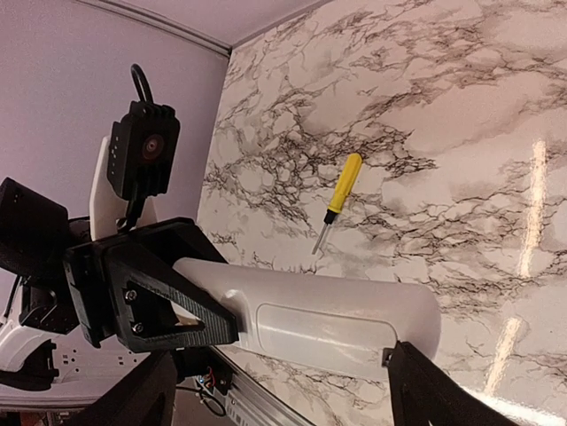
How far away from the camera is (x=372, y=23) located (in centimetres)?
39.6

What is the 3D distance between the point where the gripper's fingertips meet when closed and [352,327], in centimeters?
3.0

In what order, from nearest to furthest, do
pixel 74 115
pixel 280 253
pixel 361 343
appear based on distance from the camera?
pixel 361 343 < pixel 280 253 < pixel 74 115

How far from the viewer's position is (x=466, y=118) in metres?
0.286

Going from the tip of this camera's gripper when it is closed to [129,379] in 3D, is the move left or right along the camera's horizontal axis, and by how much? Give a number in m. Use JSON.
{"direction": "left", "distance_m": 0.043}

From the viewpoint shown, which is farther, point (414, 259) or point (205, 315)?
point (414, 259)

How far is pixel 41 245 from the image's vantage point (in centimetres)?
17.7

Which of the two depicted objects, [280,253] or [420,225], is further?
[280,253]

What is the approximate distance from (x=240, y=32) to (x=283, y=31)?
18.9 cm

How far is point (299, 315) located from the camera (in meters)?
0.119

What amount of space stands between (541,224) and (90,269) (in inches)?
14.48

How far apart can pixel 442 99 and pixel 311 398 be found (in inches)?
17.36

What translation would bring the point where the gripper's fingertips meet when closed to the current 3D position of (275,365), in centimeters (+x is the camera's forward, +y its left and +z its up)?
(36.5, 0.5, -20.2)

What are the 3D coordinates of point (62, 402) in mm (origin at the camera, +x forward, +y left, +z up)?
(569, 579, -518)

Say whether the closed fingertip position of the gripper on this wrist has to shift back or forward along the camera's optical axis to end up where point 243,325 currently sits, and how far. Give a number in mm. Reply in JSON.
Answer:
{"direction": "forward", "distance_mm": 40}

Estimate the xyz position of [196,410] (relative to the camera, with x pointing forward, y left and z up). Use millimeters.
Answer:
(630, 199, -496)

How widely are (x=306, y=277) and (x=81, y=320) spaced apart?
0.467ft

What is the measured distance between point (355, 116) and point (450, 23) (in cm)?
19.1

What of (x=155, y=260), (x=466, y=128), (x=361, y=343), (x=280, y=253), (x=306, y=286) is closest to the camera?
(x=361, y=343)

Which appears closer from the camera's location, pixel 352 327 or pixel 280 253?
pixel 352 327

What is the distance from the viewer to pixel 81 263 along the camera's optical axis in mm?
150

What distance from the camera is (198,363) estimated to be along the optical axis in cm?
57.4

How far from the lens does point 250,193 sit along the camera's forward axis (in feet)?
1.877

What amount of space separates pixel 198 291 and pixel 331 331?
6.6 centimetres

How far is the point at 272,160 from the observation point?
535mm

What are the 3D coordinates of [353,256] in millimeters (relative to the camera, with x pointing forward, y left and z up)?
(382, -99, -60)

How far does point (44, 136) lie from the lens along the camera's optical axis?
1.746 feet
